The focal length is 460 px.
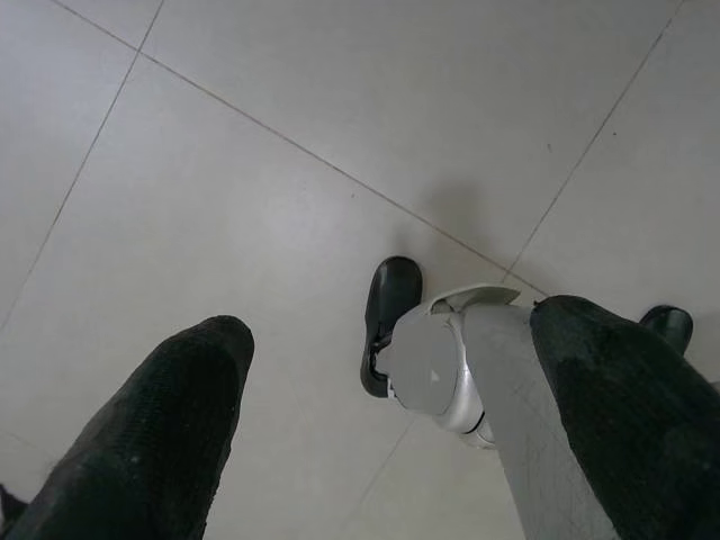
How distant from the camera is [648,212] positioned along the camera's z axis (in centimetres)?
59.3

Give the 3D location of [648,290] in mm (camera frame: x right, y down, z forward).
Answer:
(379, 28, 605)

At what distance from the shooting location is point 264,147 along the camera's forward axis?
1.934 feet

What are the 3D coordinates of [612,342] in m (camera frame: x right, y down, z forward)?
(0.041, 0.012, 0.076)

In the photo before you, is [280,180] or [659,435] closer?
[659,435]

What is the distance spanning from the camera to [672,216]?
0.593 meters

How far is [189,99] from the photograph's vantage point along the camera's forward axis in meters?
0.581

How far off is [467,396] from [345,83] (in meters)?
0.451

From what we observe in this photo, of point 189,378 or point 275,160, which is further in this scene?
point 275,160

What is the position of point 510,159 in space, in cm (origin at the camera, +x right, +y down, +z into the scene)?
(18.8, -14.1, 58.6)

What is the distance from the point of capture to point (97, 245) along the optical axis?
61.4 cm

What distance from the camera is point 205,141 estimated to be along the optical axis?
588 millimetres

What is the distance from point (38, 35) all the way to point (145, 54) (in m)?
0.135

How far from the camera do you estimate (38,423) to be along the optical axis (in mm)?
652

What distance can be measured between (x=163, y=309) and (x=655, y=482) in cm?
64.0

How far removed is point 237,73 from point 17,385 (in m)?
0.535

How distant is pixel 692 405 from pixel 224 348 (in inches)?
2.94

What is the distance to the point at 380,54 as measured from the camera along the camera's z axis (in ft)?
1.883

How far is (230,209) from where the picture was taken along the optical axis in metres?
0.602

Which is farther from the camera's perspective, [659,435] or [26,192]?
[26,192]

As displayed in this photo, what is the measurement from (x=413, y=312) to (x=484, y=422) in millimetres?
109
